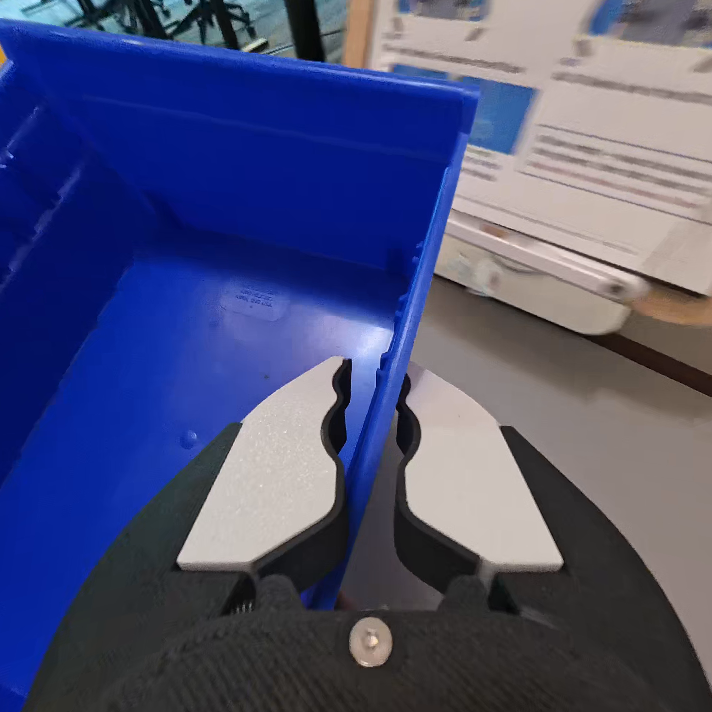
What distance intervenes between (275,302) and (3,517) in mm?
183

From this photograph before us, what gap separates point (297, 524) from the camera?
0.223 feet

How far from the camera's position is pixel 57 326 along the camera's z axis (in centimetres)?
21.7

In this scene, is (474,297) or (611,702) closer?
(611,702)

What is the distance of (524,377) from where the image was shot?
1.055ft

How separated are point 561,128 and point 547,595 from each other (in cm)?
27.5

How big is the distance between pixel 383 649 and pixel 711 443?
345mm

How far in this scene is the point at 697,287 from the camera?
216 mm

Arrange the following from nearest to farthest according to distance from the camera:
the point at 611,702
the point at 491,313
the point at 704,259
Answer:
the point at 611,702, the point at 704,259, the point at 491,313

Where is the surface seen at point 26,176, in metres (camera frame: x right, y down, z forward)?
(-0.159, -0.086, 0.196)

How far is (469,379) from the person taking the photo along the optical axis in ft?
1.079

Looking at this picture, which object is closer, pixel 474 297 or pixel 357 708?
pixel 357 708

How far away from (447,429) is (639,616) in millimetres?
49

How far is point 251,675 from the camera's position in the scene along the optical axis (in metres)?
0.044

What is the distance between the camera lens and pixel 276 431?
3.64 inches

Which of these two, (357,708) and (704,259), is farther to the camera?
(704,259)

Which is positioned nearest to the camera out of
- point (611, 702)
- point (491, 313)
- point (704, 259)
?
point (611, 702)

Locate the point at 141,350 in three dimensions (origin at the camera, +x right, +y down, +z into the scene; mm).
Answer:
(-126, -2, 226)

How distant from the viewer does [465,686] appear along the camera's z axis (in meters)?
0.042

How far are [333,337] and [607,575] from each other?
0.569 ft

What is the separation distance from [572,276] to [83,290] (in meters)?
0.303

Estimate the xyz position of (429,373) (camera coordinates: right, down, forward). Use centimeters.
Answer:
(2.4, 0.6, 11.5)

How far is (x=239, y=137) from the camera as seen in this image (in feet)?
0.600
